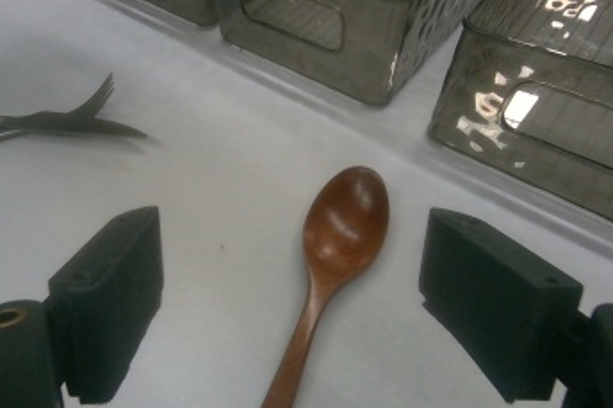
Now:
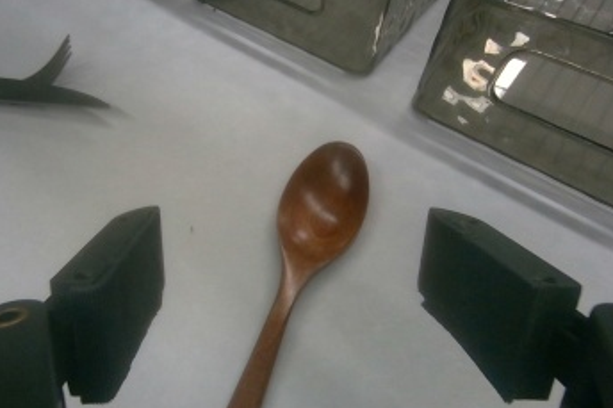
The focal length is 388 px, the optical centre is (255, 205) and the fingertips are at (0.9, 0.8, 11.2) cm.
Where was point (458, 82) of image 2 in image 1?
[471, 112]
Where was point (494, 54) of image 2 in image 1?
[502, 85]
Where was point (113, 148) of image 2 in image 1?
[148, 174]
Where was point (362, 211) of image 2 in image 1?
[383, 230]
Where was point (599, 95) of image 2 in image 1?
[607, 122]
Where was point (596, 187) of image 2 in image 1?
[609, 209]
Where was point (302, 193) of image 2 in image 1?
[326, 213]
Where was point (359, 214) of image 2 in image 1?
[380, 233]
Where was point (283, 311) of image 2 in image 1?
[310, 323]
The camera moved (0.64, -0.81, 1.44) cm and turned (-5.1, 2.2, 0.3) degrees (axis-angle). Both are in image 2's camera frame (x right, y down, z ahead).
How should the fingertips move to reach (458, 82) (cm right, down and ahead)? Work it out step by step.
In image 1: (471, 112)
Lens distortion: small
Without the rotation = (471, 112) rotated by (5.1, -2.2, -0.3) degrees = (457, 76)
Parallax in y = 76 - 82 = -6 px, too small to triangulate
Depth by eye: about 19.3 cm
Right of the camera = (x - centre x) * depth / focal length = (458 - 255) * 19.3 / 388 = 10.1 cm
Down from the camera = (y - centre y) * depth / focal length = (82 - 205) * 19.3 / 388 = -6.1 cm
Offset = (right, down, depth) - fingertips = (10.1, -6.1, 19.3) - (0.9, 0.8, 11.2) = (9.2, -6.9, 8.1) cm
Would the fingertips close on that exact spot? no
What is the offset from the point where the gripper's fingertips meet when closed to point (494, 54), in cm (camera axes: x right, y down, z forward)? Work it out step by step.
In image 1: (502, 85)
Lens distortion: small
Without the rotation = (502, 85) rotated by (5.1, -2.2, -0.3) degrees = (488, 48)
Parallax in x = 488 - 494 = -6 px, too small to triangulate
Depth by eye: about 17.1 cm
Right of the camera: about 10.7 cm
Down from the camera: about -6.7 cm
Offset = (right, down, depth) - fingertips = (10.7, -6.7, 17.1) - (0.9, 0.8, 11.2) = (9.8, -7.5, 5.9) cm
Would the fingertips close on that exact spot? no
